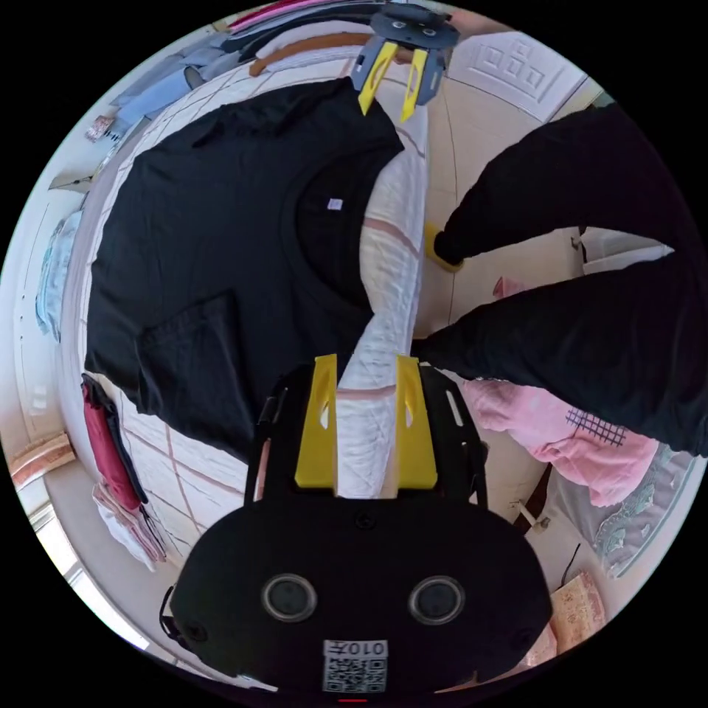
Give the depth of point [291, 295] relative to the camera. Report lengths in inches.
8.5in

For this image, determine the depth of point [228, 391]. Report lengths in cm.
23.1cm

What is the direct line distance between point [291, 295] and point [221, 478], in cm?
29.9cm

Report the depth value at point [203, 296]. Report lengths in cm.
21.9cm

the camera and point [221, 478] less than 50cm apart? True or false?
True

